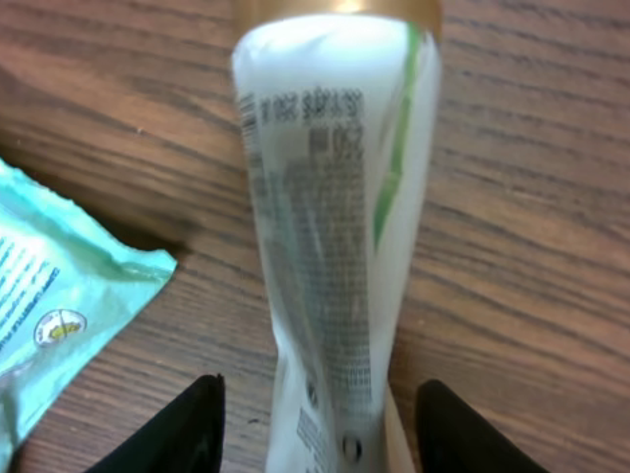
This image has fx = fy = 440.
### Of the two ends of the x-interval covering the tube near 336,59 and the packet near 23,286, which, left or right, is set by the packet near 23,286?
left

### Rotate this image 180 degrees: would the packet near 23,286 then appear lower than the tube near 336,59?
no

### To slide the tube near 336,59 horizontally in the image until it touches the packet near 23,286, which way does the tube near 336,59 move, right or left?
left

